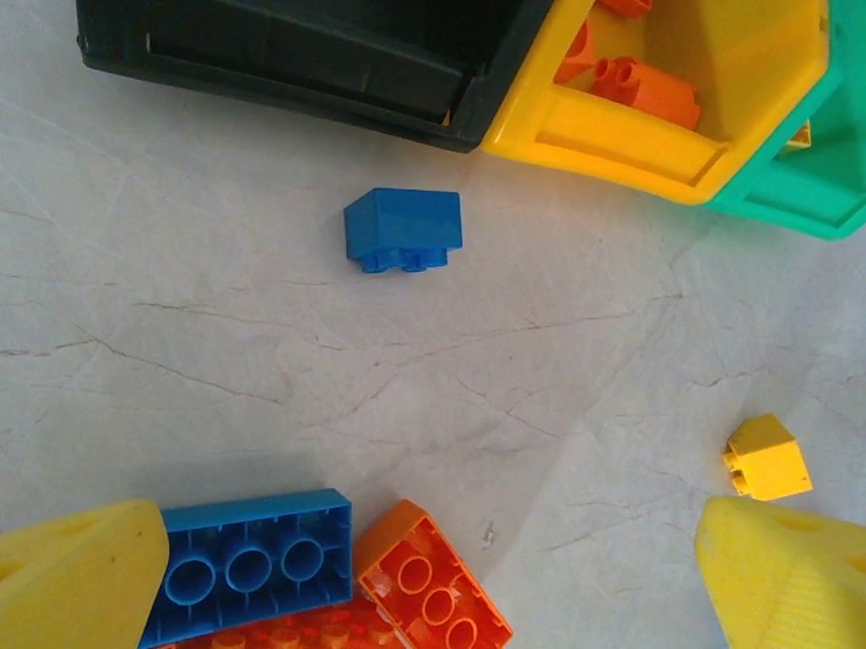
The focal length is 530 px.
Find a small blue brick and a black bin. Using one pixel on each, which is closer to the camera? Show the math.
Small blue brick: pixel (402, 227), depth ≈ 17.2 cm
Black bin: pixel (271, 61), depth ≈ 15.0 cm
Depths: 15.0 < 17.2
Answer: black bin
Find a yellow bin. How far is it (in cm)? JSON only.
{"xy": [635, 142], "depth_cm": 20.5}
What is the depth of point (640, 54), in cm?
25.9
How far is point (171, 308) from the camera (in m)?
0.169
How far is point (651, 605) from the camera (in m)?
0.264
